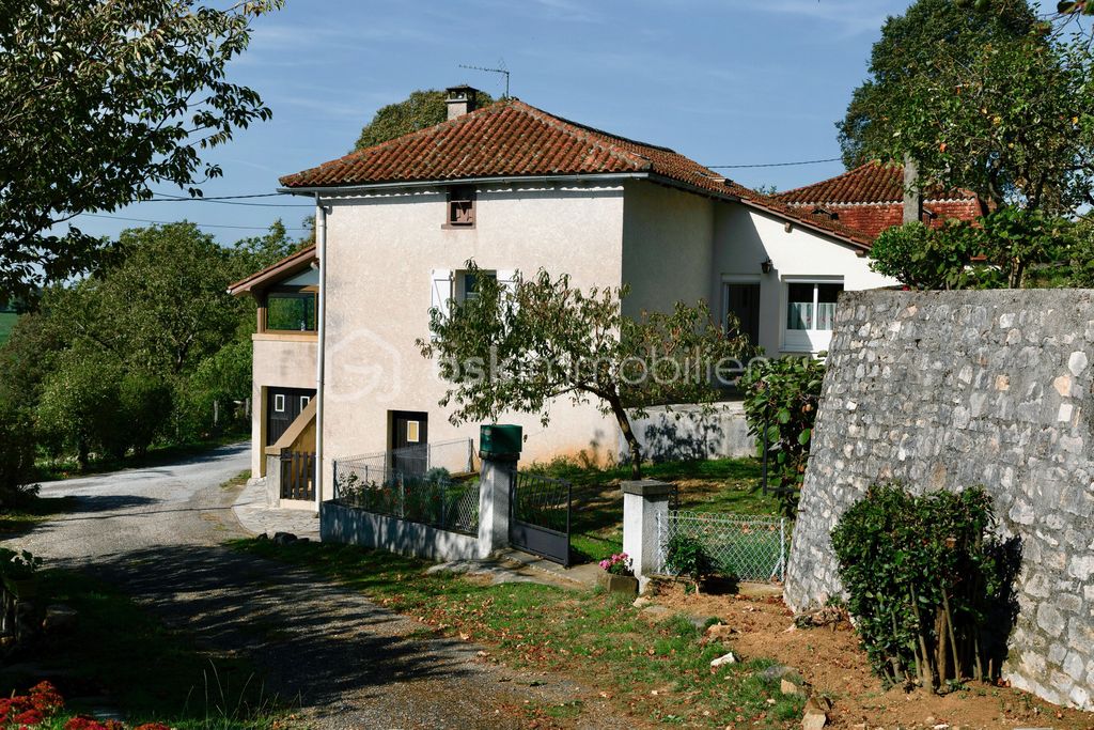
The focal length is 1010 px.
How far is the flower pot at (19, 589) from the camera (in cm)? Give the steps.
Edges: (0, 587), (37, 589)
Actual size ≈ 42.7 cm
Size in pixels = √((37 - 0)² + (589 - 587)²) = 37 px
Depth = focal length · actual size / size in pixels = 1010 · 42.7 / 37 = 1165.6 cm
